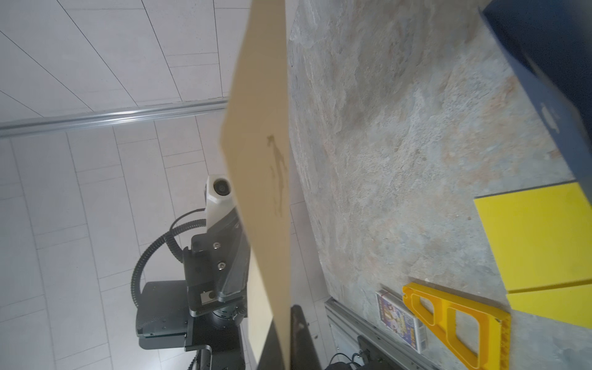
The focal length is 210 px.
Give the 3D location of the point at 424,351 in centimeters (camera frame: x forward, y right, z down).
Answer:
(34.5, 23.1, 24.1)

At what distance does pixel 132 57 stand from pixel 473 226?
72.6 centimetres

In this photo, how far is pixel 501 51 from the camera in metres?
0.18

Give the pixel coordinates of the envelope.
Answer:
(260, 144)

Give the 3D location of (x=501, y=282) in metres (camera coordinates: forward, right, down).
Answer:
(0.220, 0.229, 0.085)

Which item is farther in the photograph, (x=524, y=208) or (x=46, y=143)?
(x=46, y=143)

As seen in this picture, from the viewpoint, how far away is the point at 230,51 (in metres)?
0.56

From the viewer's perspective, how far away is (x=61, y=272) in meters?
0.61

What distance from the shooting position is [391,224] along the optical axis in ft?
1.18

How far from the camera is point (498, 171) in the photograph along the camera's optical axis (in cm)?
20.3

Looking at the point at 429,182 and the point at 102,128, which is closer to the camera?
the point at 429,182

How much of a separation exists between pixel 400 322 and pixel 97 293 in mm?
815

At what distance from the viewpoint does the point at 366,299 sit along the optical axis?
1.602 feet

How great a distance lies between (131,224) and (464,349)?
83.6 centimetres

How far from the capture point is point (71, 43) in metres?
0.43

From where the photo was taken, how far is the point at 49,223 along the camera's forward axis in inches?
24.34

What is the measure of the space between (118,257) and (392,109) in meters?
0.82

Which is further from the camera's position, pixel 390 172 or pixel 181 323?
pixel 390 172
